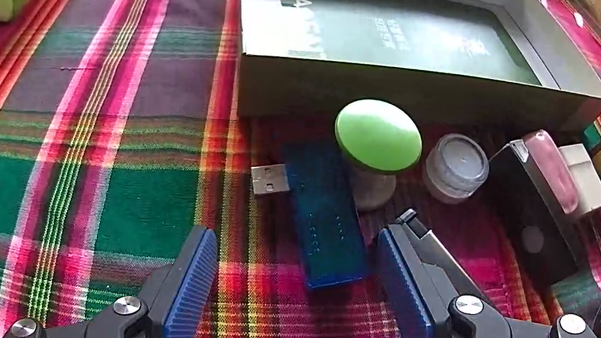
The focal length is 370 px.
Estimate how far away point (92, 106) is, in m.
0.155
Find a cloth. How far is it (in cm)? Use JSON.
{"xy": [27, 164], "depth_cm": 13.1}
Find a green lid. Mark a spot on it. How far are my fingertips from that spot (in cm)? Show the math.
Where the fingertips would meet: at (293, 234), depth ≈ 13.1 cm
Green lid: at (377, 134), depth ≈ 13.0 cm
Forward = object depth − fingertip depth = 13.0 − 13.1 = -0.1 cm
Right of the fingertips ≈ 3.0 cm
Down from the fingertips ≈ -3.6 cm
Straight-line distance = √(forward² + right² + down²) = √((-0.1)² + 3.0² + (-3.6)²) = 4.7 cm
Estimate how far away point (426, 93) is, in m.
0.158
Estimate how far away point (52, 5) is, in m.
0.199
